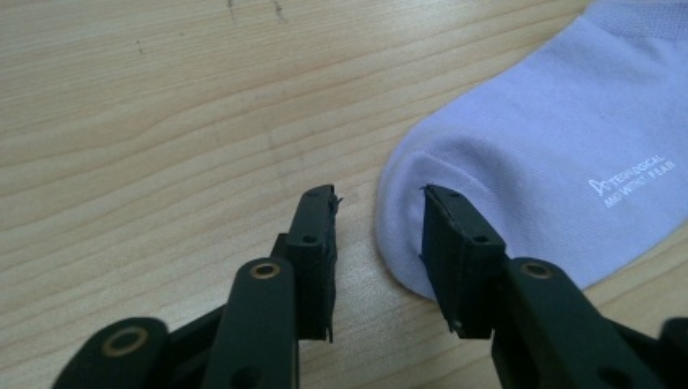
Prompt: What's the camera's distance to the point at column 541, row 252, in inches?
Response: Roughly 4.3 inches.

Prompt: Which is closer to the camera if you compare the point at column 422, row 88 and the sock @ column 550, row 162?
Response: The sock @ column 550, row 162 is closest.

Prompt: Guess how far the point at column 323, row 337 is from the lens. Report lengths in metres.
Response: The depth is 0.077 metres.

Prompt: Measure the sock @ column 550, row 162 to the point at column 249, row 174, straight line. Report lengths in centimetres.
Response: About 10.8 centimetres.

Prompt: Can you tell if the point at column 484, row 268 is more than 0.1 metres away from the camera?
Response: no

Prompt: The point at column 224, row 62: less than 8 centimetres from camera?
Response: no

